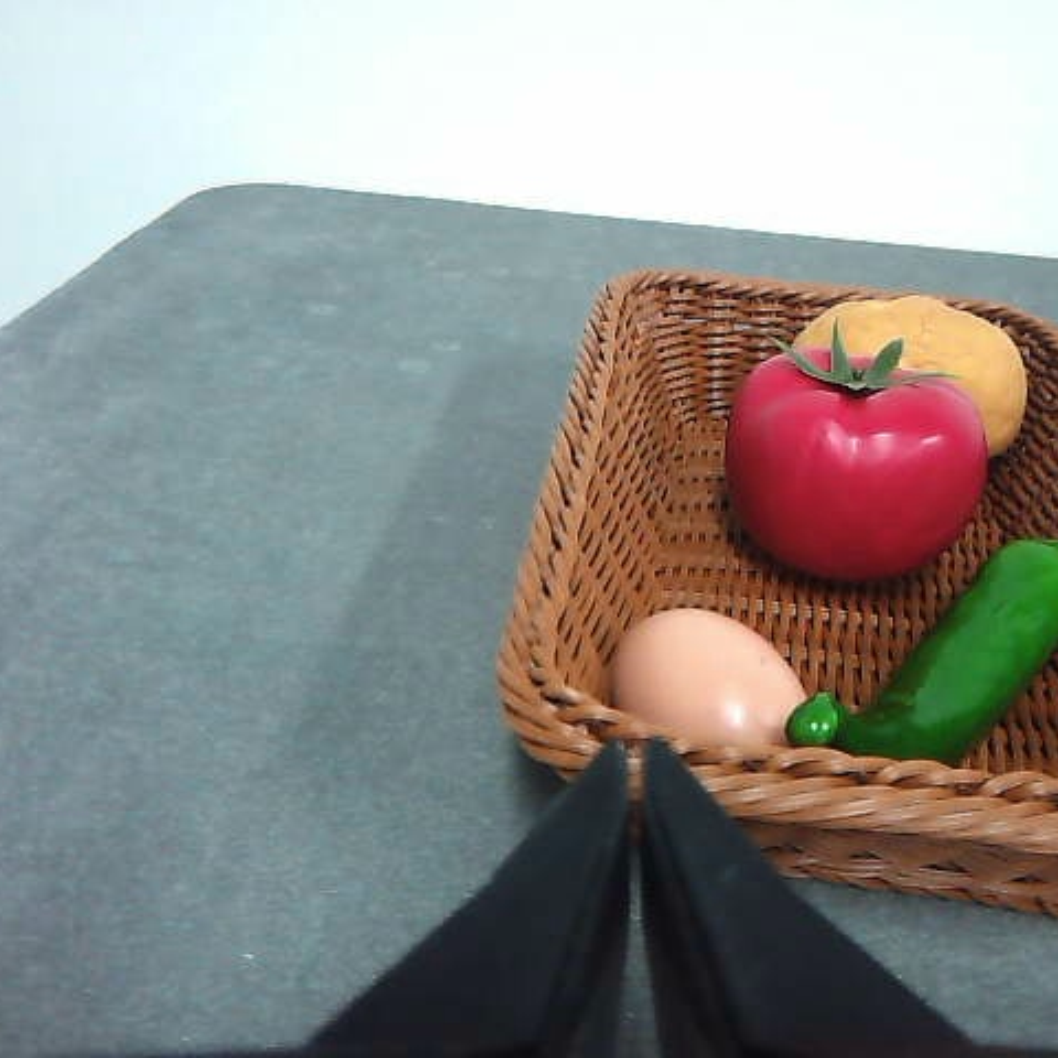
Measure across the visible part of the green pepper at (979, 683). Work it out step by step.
Actual span ≈ 3.1 cm
Edge pixels: (934, 627), (1004, 715)
Span in the image = sqrt((1004 - 934)^2 + (715 - 627)^2) = 112 px
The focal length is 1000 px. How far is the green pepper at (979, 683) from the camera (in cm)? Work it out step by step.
Distance = focal length * actual span / span in the image = 1000 * 3.1 / 112 = 27.7 cm
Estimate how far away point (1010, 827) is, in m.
0.195
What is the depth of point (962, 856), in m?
0.226
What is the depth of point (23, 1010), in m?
0.206
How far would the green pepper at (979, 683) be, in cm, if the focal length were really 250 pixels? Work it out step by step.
Distance = focal length * actual span / span in the image = 250 * 3.1 / 112 = 6.9 cm
